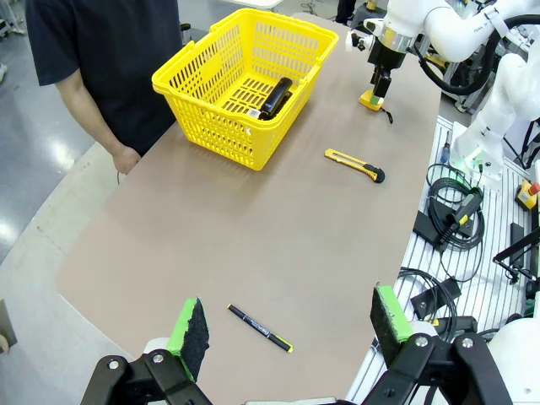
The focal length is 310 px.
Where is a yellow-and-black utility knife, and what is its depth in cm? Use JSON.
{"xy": [368, 169], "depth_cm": 65.0}
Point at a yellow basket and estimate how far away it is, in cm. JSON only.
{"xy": [222, 76], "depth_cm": 68.5}
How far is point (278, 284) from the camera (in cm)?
53.3
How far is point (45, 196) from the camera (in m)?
1.551
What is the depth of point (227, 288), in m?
0.525
